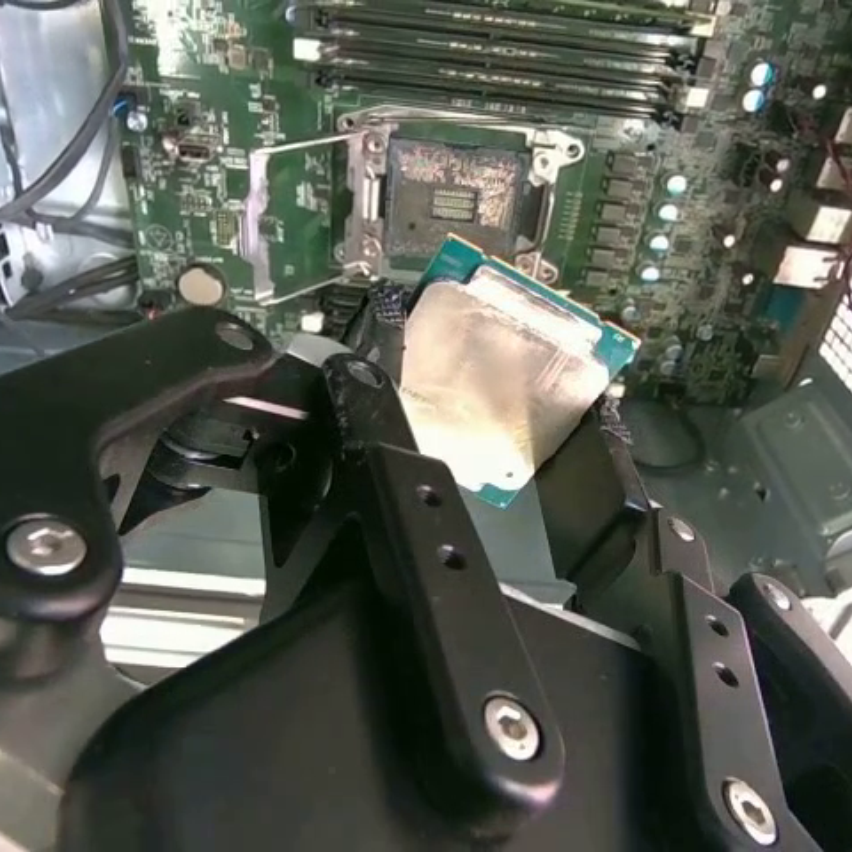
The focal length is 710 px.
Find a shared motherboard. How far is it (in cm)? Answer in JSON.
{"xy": [616, 146], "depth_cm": 29.2}
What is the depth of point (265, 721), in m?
0.060
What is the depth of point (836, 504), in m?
0.252
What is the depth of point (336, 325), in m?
0.339
